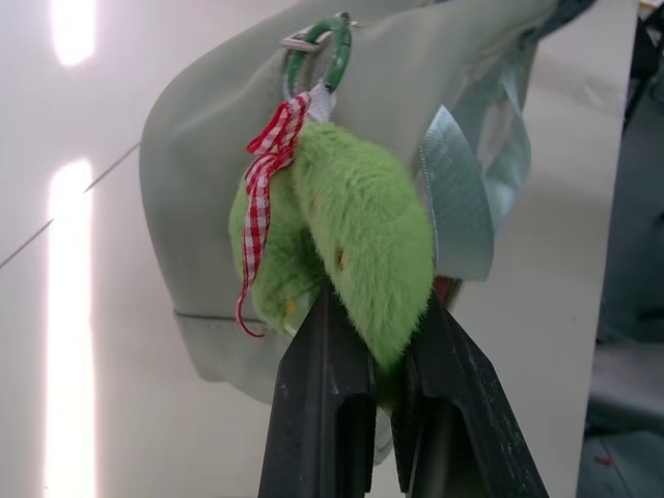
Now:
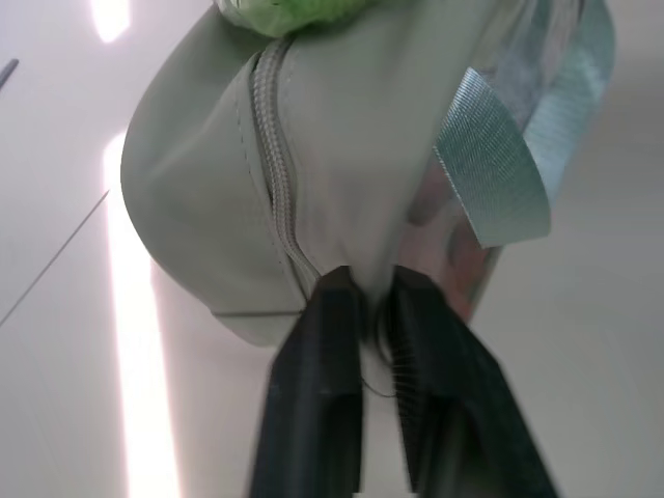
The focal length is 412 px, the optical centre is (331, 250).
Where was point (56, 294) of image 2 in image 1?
out of view
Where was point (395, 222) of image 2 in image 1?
moved
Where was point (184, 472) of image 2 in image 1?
out of view
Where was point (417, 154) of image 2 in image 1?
moved
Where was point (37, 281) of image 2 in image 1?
out of view
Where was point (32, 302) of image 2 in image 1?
out of view
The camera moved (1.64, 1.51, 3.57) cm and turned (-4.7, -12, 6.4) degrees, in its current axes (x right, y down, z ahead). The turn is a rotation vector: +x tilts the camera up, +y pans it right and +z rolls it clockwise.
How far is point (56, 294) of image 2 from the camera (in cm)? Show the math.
Match in image 1: out of view, so can't triangulate
Depth by eye ≈ 25.4 cm
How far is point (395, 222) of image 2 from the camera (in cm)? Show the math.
Match in image 1: it moved, so can't triangulate
Depth by eye ≈ 8.4 cm
